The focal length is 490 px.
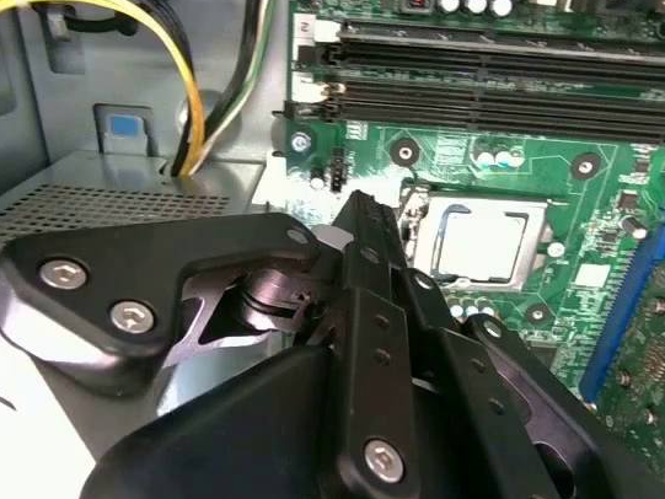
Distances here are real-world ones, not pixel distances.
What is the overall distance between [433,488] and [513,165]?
0.533 feet

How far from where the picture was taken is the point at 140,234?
3.50 inches

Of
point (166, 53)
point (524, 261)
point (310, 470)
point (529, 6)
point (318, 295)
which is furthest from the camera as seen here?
point (524, 261)

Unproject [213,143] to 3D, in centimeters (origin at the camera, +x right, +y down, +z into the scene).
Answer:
(-5.2, -4.7, 21.4)

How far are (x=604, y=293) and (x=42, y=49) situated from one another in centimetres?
27.2

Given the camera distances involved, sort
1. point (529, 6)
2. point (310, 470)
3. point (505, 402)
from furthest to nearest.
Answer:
point (529, 6) > point (505, 402) > point (310, 470)

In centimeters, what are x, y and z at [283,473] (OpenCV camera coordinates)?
(-0.6, 2.9, 6.3)

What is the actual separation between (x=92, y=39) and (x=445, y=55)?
140 millimetres

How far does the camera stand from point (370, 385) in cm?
7.5

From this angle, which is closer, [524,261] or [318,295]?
[318,295]

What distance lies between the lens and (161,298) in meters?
0.077

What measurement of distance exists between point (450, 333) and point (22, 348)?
0.077 meters

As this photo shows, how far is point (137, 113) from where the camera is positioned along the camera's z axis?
20.9cm

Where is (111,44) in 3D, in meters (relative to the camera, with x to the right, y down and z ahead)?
(-0.090, -0.083, 0.196)

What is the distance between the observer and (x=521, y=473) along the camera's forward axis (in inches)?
2.83

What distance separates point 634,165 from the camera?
20.1 cm

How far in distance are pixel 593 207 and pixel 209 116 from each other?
0.544ft

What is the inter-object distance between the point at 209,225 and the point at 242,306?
0.87 inches

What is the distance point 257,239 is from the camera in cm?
10.6

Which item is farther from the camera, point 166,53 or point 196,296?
point 166,53

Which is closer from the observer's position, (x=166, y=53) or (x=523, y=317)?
(x=166, y=53)

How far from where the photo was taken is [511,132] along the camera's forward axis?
19.5cm

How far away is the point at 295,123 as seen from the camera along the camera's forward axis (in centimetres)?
19.9
